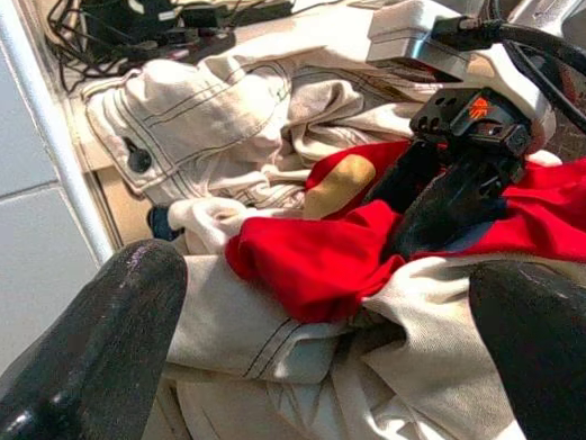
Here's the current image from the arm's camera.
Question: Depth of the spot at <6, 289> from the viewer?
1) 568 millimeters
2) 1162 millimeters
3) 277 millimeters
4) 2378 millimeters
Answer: 3) 277 millimeters

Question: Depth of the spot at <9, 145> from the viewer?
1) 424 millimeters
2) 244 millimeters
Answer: 2) 244 millimeters

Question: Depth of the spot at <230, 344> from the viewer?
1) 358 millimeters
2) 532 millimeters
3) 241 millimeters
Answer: 3) 241 millimeters

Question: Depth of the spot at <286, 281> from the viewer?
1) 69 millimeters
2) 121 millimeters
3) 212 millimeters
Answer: 3) 212 millimeters

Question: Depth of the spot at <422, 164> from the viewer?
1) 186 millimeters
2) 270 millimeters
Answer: 2) 270 millimeters

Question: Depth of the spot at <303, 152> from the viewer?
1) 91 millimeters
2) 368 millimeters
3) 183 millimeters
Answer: 2) 368 millimeters

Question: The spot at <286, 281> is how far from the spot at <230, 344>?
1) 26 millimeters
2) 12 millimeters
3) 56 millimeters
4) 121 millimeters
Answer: 3) 56 millimeters

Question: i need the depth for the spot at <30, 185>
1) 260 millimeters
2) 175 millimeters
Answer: 1) 260 millimeters

